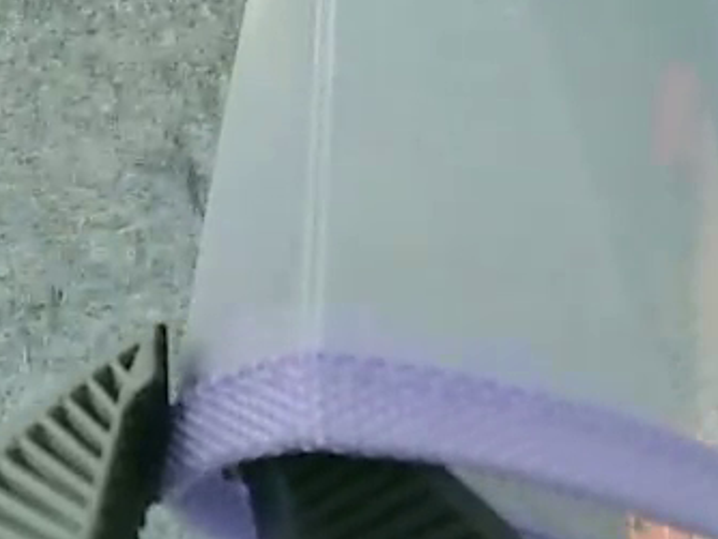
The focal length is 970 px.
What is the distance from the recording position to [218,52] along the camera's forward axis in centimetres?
25.3

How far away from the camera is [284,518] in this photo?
0.10 m

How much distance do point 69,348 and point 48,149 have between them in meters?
0.06

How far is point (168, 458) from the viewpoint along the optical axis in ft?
0.38

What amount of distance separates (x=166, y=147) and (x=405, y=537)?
18.0 cm

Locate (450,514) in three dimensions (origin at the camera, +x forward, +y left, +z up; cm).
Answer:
(9.7, -0.9, -2.4)

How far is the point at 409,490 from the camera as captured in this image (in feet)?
0.33

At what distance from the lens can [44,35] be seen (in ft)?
0.81

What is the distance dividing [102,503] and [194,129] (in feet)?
0.57

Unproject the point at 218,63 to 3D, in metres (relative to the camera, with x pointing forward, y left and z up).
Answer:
(0.254, 0.037, 0.055)

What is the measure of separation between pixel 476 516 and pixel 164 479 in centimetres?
3.9

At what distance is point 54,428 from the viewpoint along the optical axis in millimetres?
104

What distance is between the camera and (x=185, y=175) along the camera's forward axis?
25.7cm

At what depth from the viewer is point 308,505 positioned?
99 mm

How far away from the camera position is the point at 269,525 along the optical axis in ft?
0.35

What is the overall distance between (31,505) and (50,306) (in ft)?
0.56

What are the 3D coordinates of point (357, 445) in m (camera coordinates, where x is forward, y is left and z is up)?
(0.095, 0.000, -0.017)
